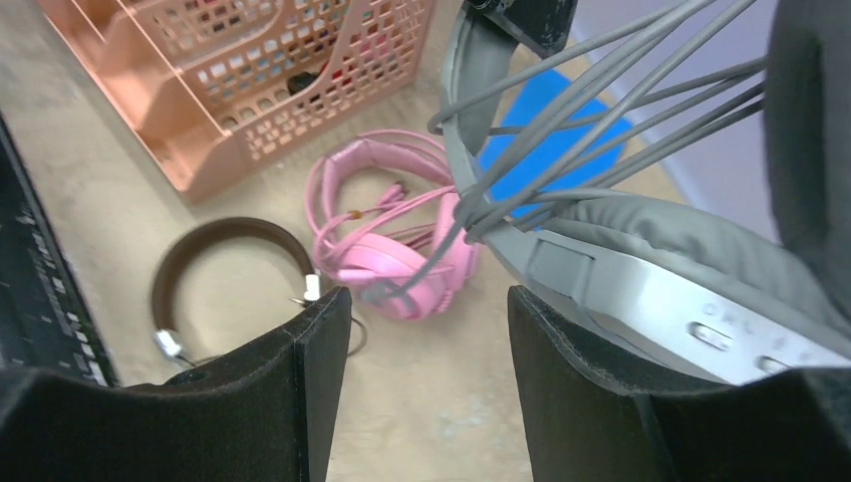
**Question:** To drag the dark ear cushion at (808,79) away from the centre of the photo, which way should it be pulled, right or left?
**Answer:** right

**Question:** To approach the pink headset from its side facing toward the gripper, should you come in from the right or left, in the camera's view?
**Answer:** right

